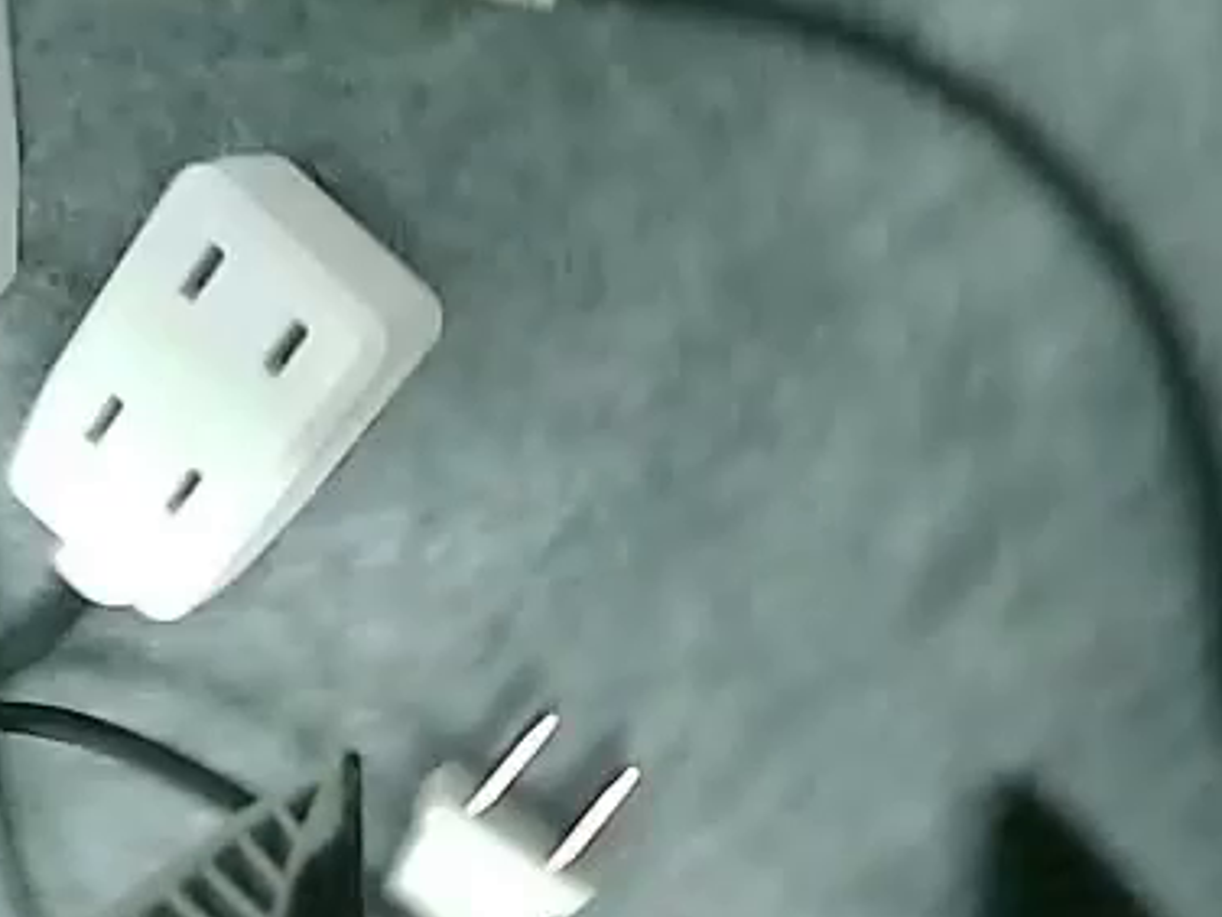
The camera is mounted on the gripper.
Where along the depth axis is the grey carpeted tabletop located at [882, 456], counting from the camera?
158 mm

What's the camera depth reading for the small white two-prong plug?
177 mm

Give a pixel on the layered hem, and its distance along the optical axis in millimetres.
I can't find the layered hem in this picture.

